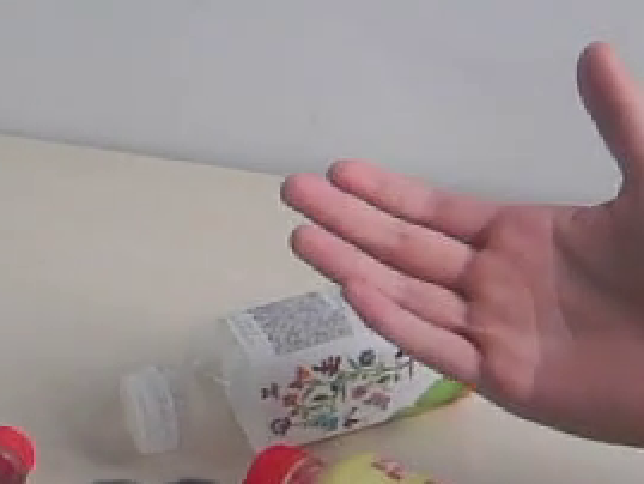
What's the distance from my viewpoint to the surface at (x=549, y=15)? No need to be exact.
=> 73 centimeters
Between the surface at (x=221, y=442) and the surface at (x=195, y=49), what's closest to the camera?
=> The surface at (x=221, y=442)
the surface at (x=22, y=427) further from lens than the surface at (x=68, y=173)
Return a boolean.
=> False
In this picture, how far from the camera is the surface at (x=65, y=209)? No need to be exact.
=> 83 centimeters
